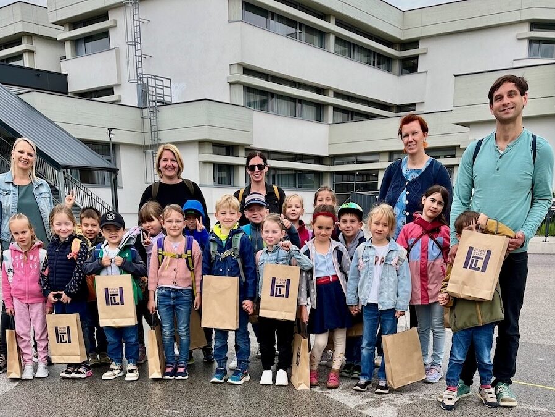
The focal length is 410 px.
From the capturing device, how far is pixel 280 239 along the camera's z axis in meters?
3.71

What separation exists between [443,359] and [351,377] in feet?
3.70

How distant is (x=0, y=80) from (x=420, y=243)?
2246cm

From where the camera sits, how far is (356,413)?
127 inches

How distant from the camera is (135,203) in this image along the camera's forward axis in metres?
19.5

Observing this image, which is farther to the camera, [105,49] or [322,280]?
[105,49]

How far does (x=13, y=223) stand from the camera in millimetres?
3739

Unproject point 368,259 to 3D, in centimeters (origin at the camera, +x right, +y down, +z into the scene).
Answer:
(79, 44, 359)

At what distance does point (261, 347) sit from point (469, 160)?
8.01 ft

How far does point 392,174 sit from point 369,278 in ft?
3.75

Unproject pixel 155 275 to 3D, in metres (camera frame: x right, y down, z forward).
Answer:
(-1.16, 0.64, 3.86)

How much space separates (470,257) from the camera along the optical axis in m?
3.07

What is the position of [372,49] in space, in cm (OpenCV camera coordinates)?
(616, -1031, 2679)

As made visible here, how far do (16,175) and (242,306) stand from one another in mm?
2591

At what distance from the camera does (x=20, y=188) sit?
13.1ft

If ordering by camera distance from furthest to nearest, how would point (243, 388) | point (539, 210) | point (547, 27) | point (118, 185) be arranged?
point (547, 27) → point (118, 185) → point (243, 388) → point (539, 210)

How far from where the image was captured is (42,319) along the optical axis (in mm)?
3878

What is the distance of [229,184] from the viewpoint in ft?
65.5

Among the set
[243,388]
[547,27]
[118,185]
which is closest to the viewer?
[243,388]

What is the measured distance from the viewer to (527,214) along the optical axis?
123 inches

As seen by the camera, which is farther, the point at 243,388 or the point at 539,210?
the point at 243,388

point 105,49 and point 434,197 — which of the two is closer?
point 434,197

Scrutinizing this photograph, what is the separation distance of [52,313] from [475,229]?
3.85m
